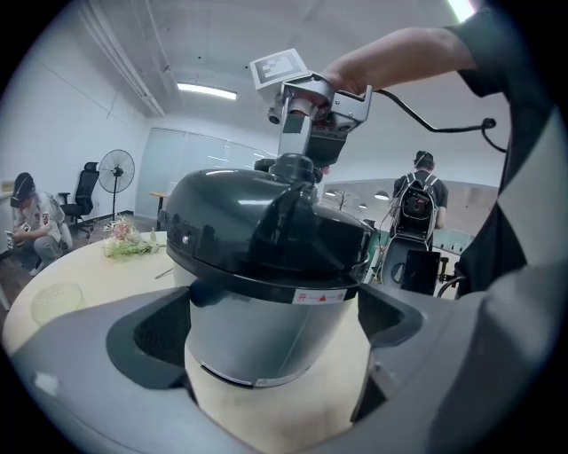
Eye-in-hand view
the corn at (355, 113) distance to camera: not found
depth to the pressure cooker at (265, 328): 7.5 centimeters
